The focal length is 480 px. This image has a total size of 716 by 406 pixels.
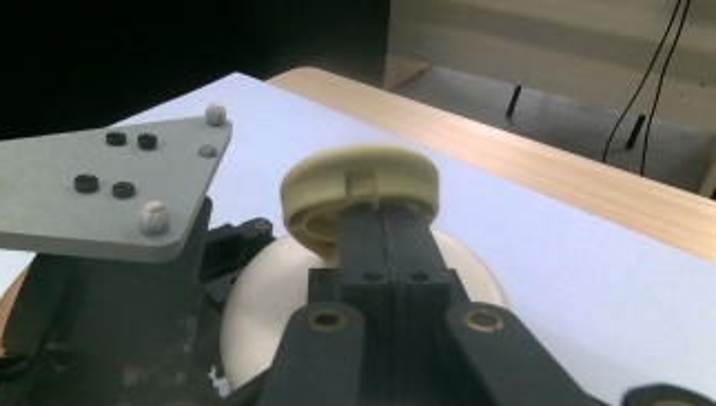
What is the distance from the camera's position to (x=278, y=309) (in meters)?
0.11

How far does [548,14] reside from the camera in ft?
4.37

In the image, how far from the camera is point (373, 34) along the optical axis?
1.25m

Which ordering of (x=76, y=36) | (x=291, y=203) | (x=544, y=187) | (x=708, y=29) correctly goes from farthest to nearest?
(x=708, y=29) > (x=76, y=36) > (x=544, y=187) > (x=291, y=203)

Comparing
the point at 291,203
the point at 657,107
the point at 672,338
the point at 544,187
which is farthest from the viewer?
the point at 657,107

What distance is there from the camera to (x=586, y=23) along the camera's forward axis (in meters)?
1.29

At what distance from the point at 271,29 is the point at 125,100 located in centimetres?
32.4

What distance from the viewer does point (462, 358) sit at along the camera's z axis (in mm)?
64

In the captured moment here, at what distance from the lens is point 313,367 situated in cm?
5.8

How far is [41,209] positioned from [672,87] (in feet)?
4.81

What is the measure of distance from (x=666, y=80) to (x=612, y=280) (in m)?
1.20

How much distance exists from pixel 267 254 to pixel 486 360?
8.3 centimetres

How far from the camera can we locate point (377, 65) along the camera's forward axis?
1.33 metres

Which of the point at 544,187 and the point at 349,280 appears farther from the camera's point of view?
the point at 544,187

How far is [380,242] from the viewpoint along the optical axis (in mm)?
89

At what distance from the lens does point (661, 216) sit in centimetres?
36.4

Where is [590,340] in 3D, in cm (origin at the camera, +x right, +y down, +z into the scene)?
(11.9, 7.1, 25.2)

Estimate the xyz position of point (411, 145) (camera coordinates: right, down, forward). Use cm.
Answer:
(4.5, -4.9, 41.6)

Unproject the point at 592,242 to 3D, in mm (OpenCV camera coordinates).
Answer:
(147, 25, 309)

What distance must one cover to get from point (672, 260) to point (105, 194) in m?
0.32

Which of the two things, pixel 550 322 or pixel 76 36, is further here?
pixel 76 36

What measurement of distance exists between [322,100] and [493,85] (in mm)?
1503

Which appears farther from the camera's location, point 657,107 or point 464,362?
point 657,107
